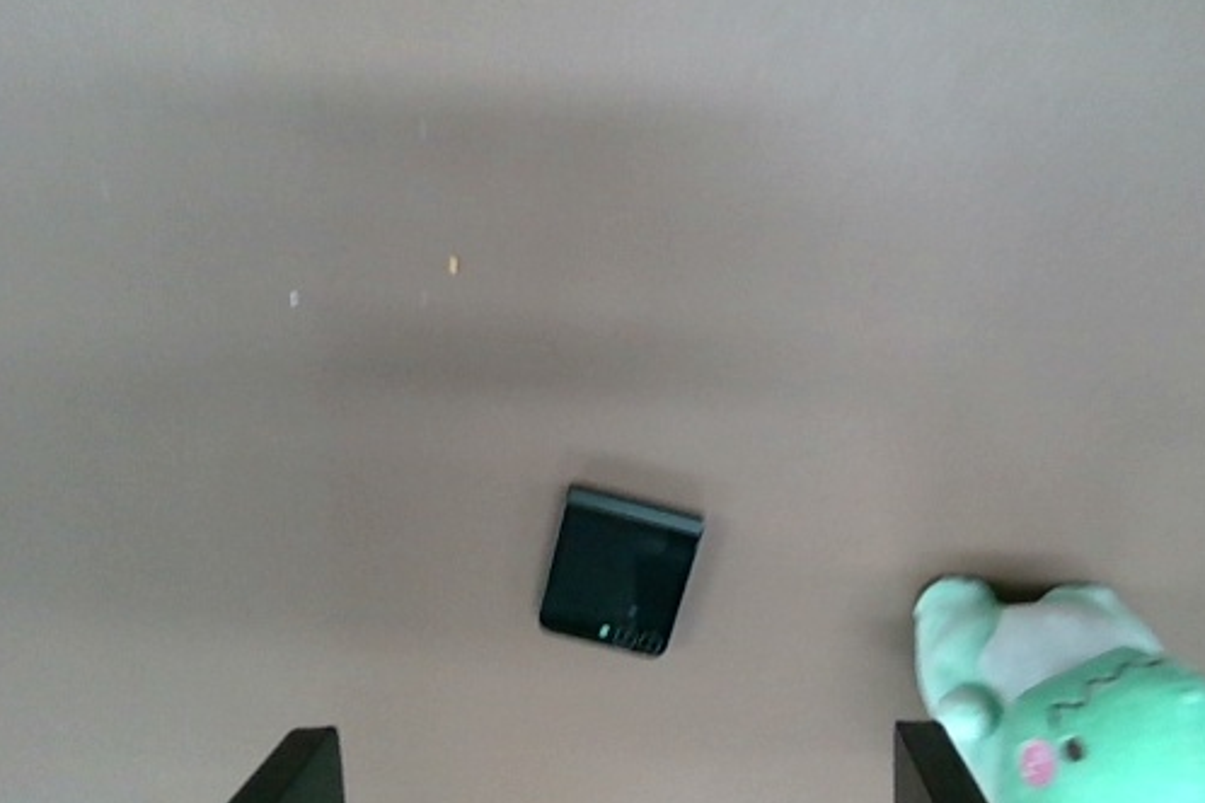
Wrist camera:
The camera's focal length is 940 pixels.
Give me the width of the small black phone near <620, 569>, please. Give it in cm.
That'd be about 7.1 cm.
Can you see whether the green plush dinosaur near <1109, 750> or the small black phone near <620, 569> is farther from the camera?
Probably the small black phone.
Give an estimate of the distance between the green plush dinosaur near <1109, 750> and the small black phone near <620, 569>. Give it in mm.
About 241 mm apart.
